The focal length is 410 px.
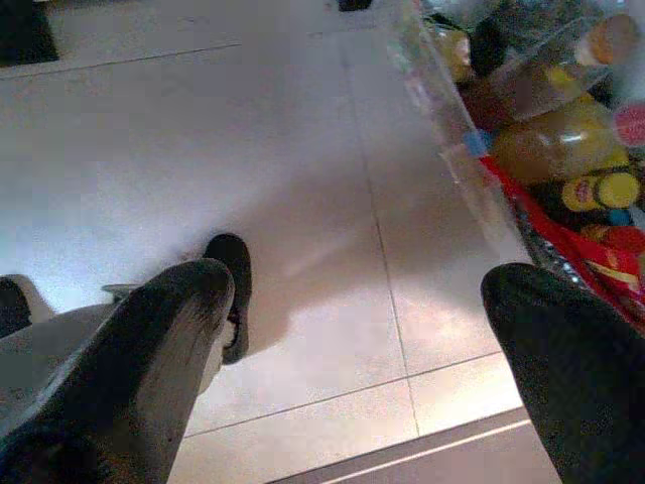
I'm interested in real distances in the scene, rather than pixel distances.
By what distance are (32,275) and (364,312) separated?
0.510 m

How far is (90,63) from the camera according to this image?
0.587 meters

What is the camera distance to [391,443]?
2.331 feet

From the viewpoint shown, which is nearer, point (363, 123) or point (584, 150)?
point (584, 150)

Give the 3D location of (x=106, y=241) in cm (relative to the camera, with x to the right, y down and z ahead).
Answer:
(-32.4, 0.7, 60.9)

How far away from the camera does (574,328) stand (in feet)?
0.226

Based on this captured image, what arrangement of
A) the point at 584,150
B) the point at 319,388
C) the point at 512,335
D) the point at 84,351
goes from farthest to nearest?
the point at 319,388 > the point at 584,150 > the point at 512,335 > the point at 84,351

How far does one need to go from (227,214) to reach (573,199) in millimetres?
461

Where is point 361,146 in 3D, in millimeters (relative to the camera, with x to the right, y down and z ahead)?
(62, -146, 661)

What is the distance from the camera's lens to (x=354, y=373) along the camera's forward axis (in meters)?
0.688

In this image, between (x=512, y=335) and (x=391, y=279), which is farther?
(x=391, y=279)

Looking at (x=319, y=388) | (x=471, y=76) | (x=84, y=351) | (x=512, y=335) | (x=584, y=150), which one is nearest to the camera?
(x=84, y=351)

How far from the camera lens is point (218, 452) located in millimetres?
663

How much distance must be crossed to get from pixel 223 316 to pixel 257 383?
2.001ft

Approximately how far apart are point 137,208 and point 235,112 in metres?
0.206

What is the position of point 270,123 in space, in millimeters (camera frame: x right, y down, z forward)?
(-81, -176, 632)

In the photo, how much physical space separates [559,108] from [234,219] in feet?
1.484

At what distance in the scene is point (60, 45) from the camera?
58.0cm

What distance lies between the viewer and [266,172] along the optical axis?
63.8 cm

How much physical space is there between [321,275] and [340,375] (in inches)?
6.81

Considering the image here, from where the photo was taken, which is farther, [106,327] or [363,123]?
[363,123]

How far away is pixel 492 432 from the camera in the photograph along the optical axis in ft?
2.413

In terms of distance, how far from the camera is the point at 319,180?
0.654 meters
